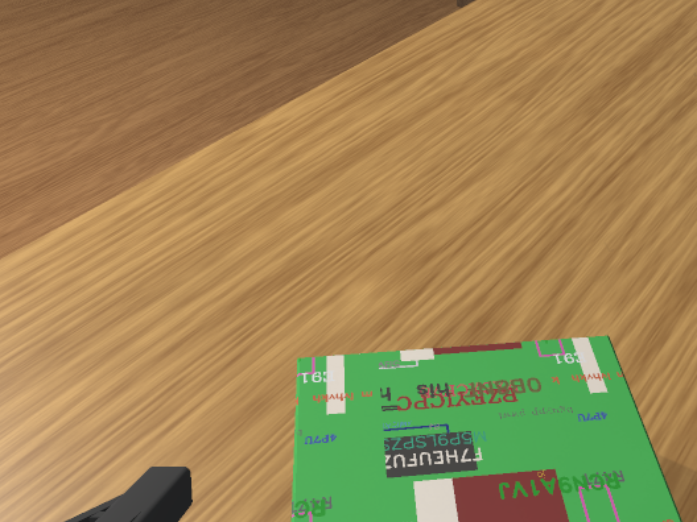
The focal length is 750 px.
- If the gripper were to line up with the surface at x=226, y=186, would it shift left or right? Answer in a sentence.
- The surface at x=226, y=186 lies to the gripper's left.
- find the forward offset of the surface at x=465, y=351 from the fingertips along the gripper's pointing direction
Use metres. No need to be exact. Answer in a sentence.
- Along where the gripper points, the separation between its tips and the surface at x=465, y=351 is 0.08 m.
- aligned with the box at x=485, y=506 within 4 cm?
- yes
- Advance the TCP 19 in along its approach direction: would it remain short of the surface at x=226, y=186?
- no
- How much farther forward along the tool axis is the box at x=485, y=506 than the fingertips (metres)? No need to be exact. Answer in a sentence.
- The along-axis distance from the fingertips to the box at x=485, y=506 works out to 0.03 m.
